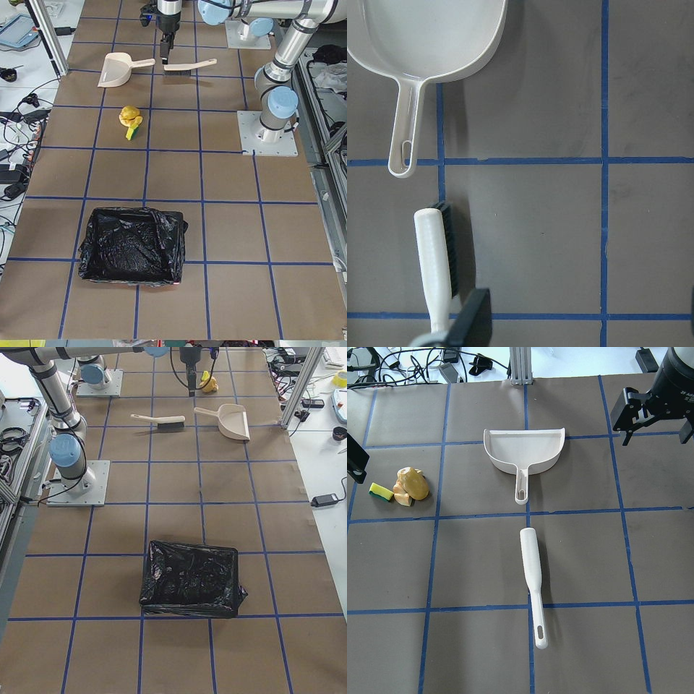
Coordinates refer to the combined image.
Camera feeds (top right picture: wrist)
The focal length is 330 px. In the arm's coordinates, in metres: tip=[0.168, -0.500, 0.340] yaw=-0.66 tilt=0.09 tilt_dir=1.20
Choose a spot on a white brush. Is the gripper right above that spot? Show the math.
White brush: pixel (433, 260)
Where the gripper would land: (579, 211)
Offset right in the picture ≈ -0.201 m
Offset up in the picture ≈ -0.059 m
Picture right, in the arm's axes = (cos(yaw), sin(yaw)) = (cos(-0.66), sin(-0.66)) = (0.790, -0.613)
Picture up, in the arm's axes = (-sin(yaw), cos(yaw)) = (0.613, 0.790)
Move = offset right · picture right + offset up · picture up = -0.201 · (0.790, -0.613) + (-0.059) · (0.613, 0.790) = (-0.195, 0.077) m
Target = tip + move = (0.168, -0.500) + (-0.195, 0.077) = (-0.027, -0.423) m
Length of the move = √((-0.195)² + 0.077²) = 0.210 m
Lined up (within 0.02 m)? 0.210 ≥ 0.02, so no
